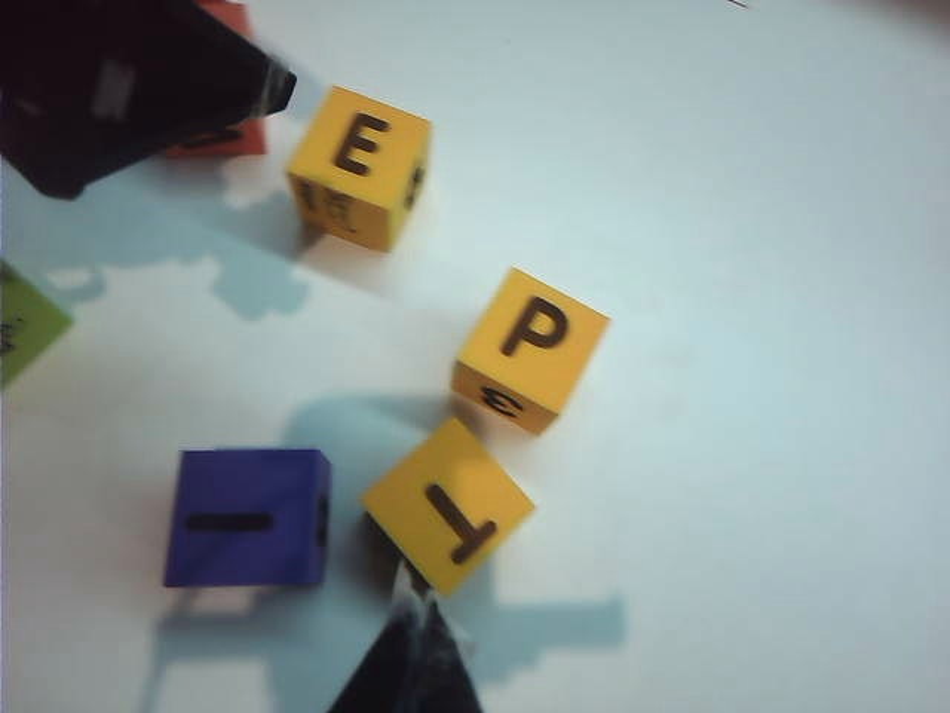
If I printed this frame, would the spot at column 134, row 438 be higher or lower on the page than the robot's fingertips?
higher
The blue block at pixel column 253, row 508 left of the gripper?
yes
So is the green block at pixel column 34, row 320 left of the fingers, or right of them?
left
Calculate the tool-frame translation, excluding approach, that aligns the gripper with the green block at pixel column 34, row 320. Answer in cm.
19.6 centimeters left; 6.4 centimeters down
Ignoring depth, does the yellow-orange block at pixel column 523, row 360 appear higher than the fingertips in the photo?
yes
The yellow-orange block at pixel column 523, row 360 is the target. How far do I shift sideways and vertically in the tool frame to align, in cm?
2.2 centimeters right; 6.9 centimeters down
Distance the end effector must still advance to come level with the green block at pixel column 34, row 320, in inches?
7.9 inches
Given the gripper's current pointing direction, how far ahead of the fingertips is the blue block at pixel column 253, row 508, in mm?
123 millimeters
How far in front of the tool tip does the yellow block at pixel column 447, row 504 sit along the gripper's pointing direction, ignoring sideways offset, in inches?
5.2 inches
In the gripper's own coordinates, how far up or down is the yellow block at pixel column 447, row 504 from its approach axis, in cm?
10.5 centimeters down
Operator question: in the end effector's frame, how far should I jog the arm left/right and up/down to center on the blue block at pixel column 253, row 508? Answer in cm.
8.0 centimeters left; 10.1 centimeters down
